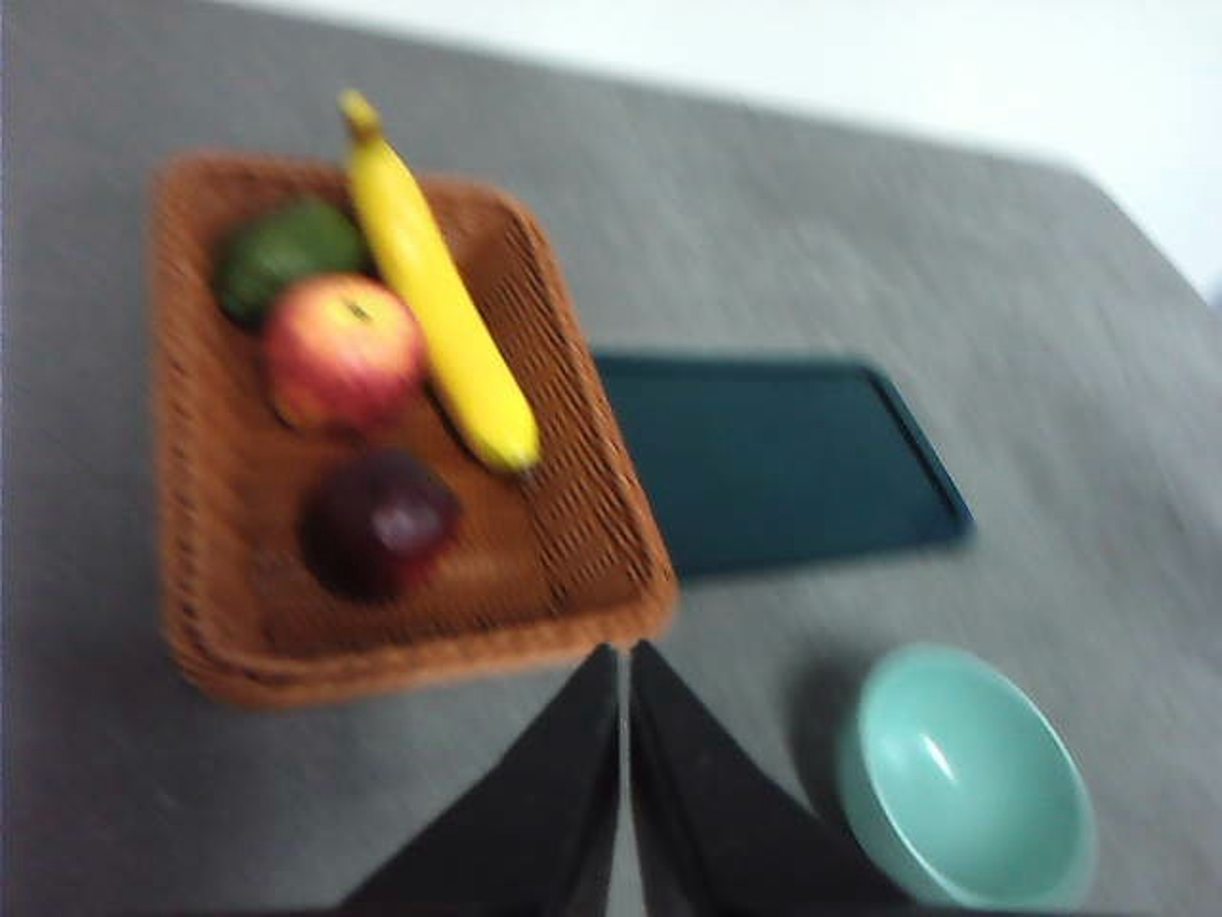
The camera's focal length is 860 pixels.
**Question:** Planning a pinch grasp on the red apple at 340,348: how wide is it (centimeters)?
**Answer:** 6.8

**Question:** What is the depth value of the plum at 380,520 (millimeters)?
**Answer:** 339

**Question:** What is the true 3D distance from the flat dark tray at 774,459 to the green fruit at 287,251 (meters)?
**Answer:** 0.304

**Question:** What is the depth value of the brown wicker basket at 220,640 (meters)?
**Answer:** 0.293

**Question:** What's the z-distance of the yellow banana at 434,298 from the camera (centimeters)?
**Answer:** 43.7

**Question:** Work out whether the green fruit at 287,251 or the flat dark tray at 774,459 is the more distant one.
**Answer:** flat dark tray

